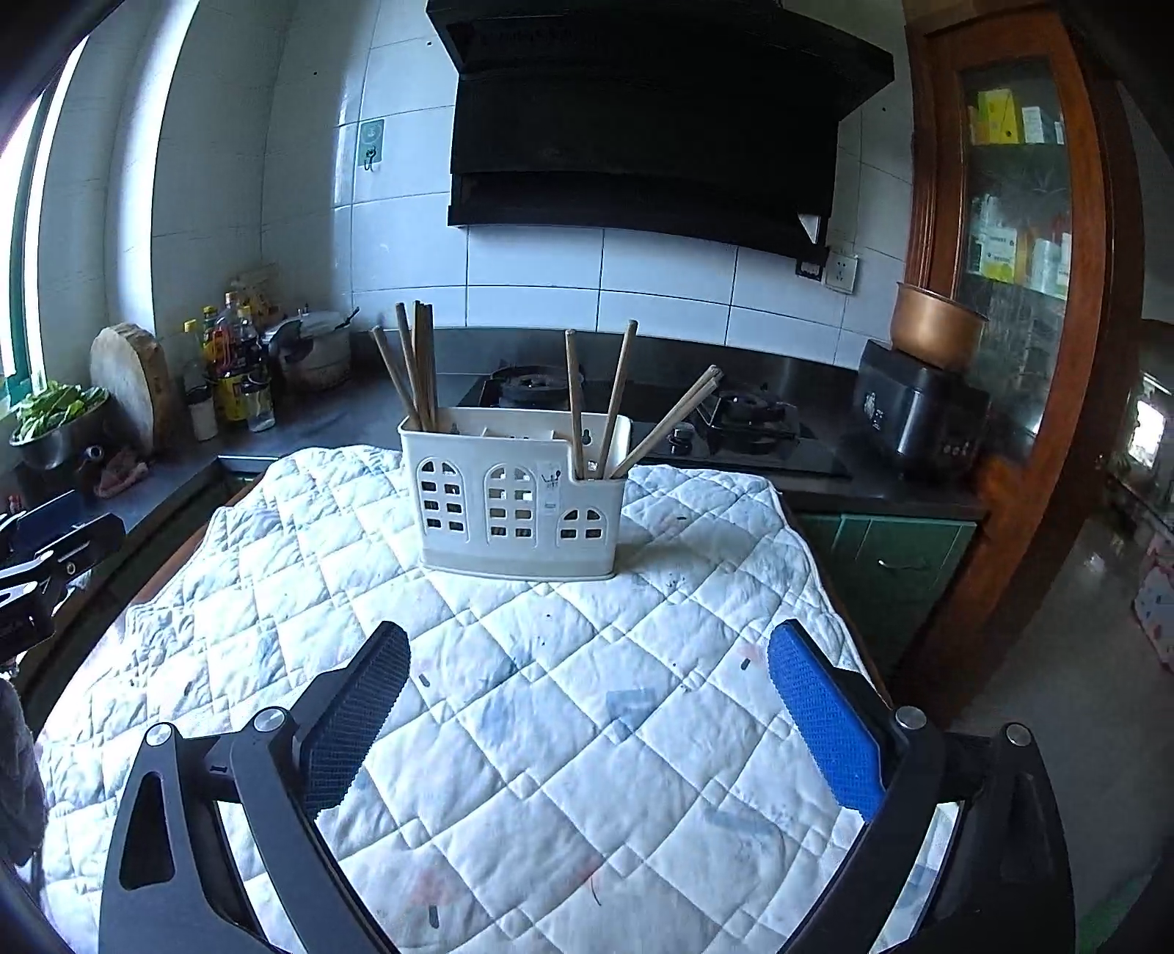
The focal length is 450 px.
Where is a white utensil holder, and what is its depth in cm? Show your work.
Pixel: (503, 508)
Edge pixels: (412, 489), (622, 499)
Apparent size = √((622 − 412)² + (499 − 489)²) = 210 px
True size ≈ 18.4 cm
Depth = focal length × true size / apparent size = 450 × 18.4 / 210 = 39.4 cm
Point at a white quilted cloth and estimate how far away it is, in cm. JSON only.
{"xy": [588, 766], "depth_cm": 26.1}
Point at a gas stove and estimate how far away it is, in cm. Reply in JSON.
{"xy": [739, 428], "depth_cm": 84.0}
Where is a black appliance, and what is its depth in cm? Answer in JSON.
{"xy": [923, 415], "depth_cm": 67.7}
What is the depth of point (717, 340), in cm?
106.8
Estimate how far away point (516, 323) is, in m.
1.060
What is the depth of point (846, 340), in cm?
103.8
